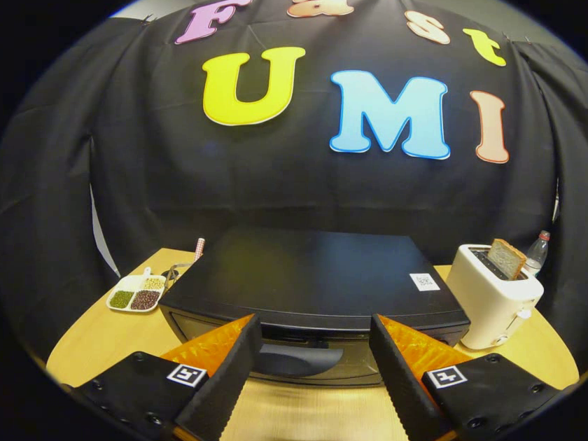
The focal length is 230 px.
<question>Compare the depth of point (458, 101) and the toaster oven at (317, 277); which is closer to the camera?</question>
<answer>Comparing point (458, 101) with the toaster oven at (317, 277), the nearer to the camera is the toaster oven at (317, 277).</answer>
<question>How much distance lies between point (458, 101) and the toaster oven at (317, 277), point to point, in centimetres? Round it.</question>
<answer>In the real scene, point (458, 101) and the toaster oven at (317, 277) are separated by 76 cm, point to point.</answer>
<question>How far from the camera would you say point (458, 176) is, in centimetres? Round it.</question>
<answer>Point (458, 176) sits 58 cm from the camera.</answer>
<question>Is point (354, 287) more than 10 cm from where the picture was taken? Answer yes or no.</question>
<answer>Yes.</answer>
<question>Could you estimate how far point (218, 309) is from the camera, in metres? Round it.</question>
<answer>The depth of point (218, 309) is 0.20 m.</answer>
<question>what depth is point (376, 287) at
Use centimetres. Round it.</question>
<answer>Along the camera's viewing axis, point (376, 287) is 23 cm out.</answer>
